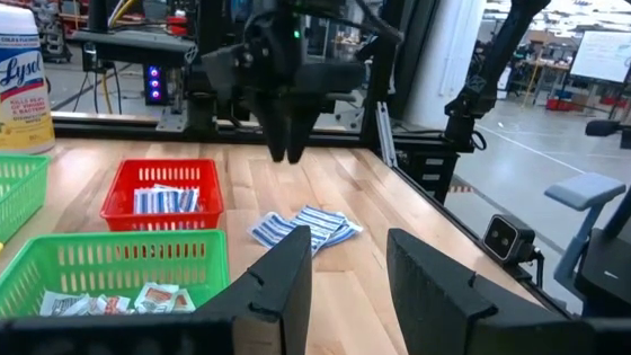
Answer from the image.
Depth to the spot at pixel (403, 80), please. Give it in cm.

337.3 cm

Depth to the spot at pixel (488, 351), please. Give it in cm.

5.5 cm

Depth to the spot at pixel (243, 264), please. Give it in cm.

39.6 cm

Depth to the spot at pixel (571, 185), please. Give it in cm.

82.2 cm

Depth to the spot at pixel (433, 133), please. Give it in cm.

84.5 cm

